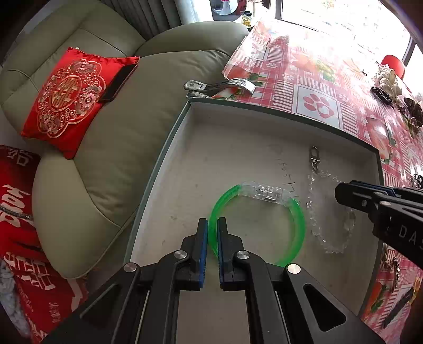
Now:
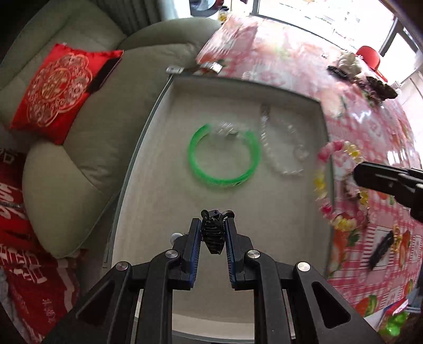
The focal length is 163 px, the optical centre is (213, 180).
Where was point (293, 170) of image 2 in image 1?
[337, 247]
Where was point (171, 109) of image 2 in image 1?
[188, 150]
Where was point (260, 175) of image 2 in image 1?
[300, 257]
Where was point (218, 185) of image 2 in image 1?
hidden
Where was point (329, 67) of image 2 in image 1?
[373, 89]
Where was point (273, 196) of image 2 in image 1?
hidden
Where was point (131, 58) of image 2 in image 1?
[149, 66]
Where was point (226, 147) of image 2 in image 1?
[262, 217]
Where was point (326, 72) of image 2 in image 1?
[370, 95]
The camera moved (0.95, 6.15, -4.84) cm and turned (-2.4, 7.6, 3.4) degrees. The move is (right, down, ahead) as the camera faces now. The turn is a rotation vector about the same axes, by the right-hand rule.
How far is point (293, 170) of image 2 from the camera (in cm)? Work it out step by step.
In image 1: (337, 247)
Lens distortion: too large to triangulate
Depth ≈ 17.4 cm
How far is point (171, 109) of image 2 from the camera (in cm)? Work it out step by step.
In image 1: (188, 150)
Lens distortion: too large to triangulate
Depth ≈ 20.1 cm
